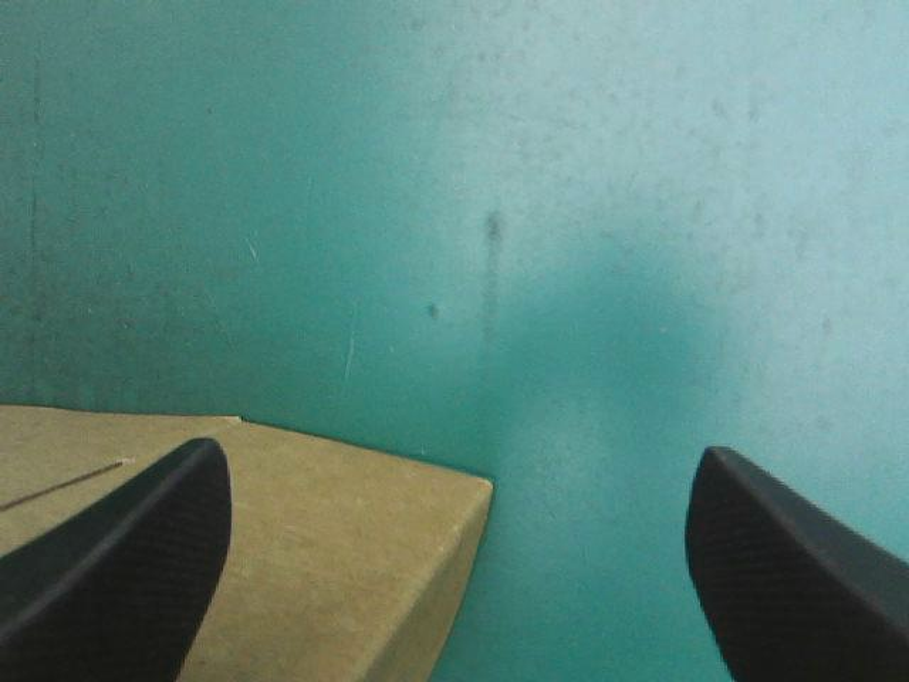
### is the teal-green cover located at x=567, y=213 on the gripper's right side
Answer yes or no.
yes

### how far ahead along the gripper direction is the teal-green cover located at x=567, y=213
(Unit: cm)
roughly 13.5 centimetres

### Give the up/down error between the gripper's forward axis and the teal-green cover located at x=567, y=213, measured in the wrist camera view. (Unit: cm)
up 1.8 centimetres

